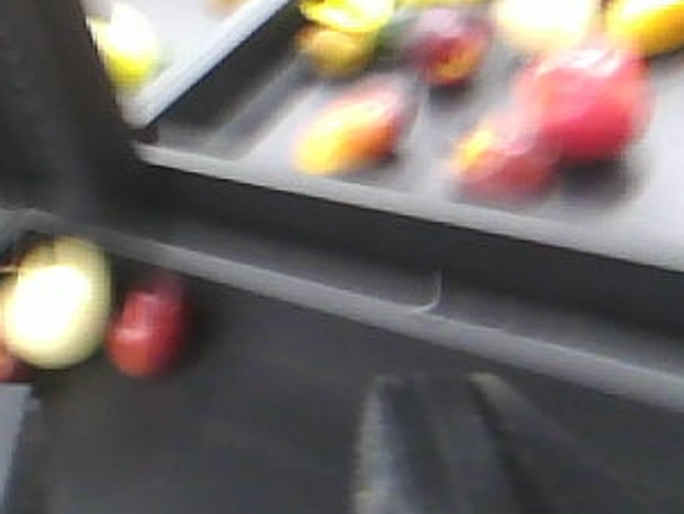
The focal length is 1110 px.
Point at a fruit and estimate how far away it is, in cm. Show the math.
Position in the image: (53, 302)
Edges: (11, 351), (106, 257)
Apparent size = √((106 − 11)² + (351 − 257)²) = 134 px
Real size ≈ 10.9 cm
Distance = focal length × real size / apparent size = 1110 × 10.9 / 134 = 90.3 cm
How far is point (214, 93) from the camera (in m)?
1.153
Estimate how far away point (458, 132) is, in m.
1.026
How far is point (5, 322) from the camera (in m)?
0.890
